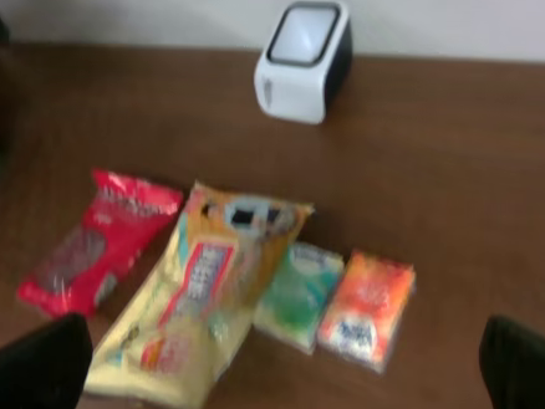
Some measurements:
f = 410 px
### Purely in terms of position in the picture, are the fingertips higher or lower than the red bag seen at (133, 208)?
Lower.

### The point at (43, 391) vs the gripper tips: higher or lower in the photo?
Lower.

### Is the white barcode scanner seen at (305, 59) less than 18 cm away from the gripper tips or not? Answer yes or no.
No.

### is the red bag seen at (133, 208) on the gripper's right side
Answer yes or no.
No.

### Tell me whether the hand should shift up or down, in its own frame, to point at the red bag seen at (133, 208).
down

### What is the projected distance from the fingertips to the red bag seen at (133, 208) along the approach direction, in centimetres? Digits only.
29.5

